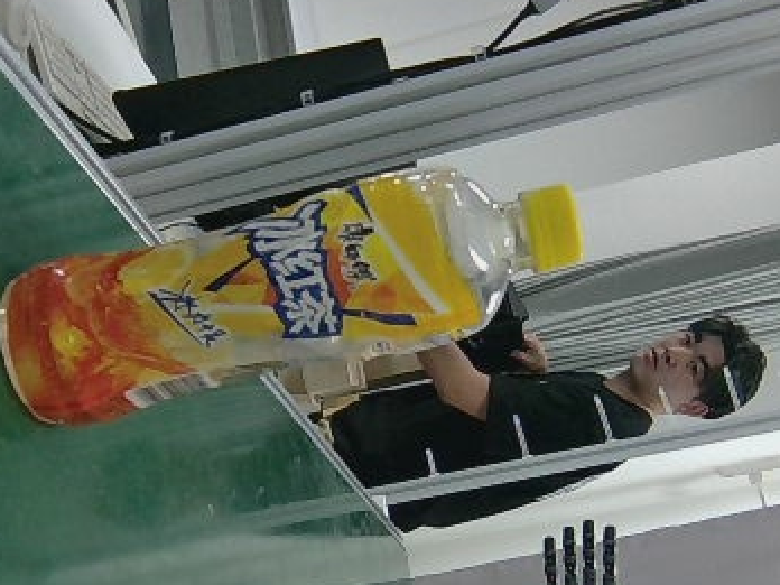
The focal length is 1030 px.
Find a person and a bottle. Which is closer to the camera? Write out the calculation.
Person: at (554, 400), depth ≈ 208.9 cm
Bottle: at (265, 299), depth ≈ 37.6 cm
Depths: 37.6 < 208.9
Closer: bottle
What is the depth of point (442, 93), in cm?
75.7
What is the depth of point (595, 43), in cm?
74.0
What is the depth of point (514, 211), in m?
0.378
